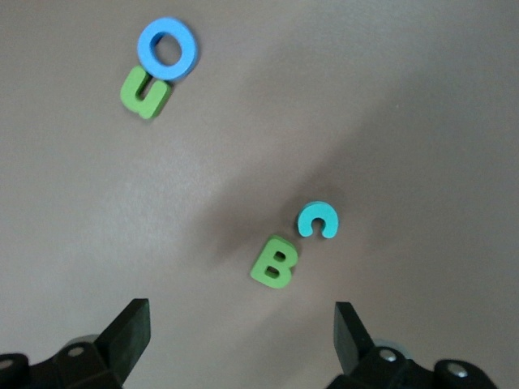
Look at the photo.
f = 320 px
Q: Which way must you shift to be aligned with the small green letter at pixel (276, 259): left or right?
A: right
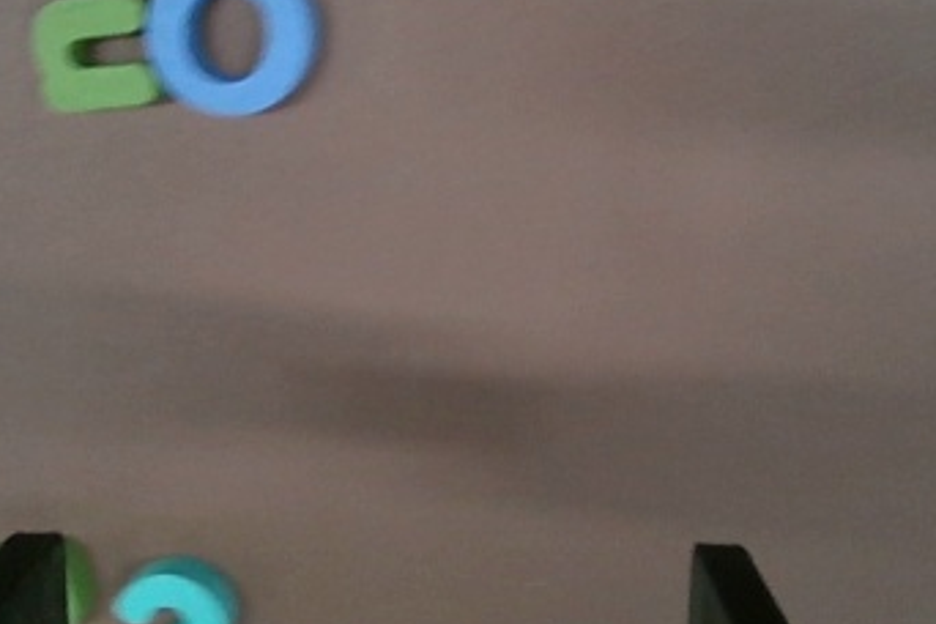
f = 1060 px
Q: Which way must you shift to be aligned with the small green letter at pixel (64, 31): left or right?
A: left
